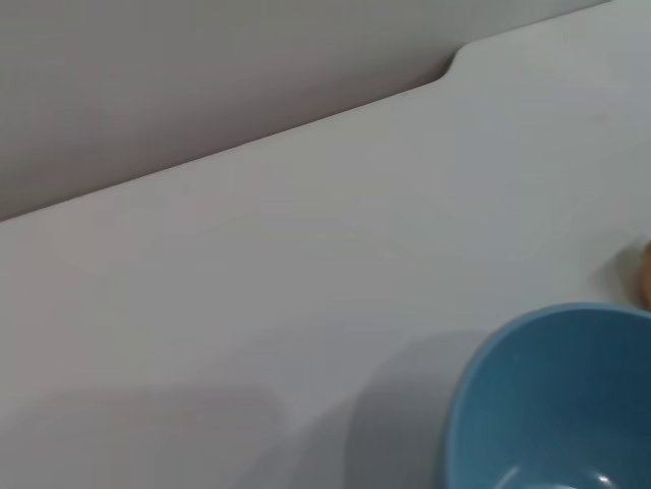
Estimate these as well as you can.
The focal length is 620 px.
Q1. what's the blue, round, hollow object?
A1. a bowl or cup

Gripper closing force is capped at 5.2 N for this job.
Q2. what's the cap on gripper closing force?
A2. The gripper closing force is capped at 5.2 N.

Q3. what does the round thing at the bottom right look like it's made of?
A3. glossy plastic or ceramic

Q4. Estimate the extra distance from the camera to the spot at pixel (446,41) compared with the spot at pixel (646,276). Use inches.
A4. 4.0

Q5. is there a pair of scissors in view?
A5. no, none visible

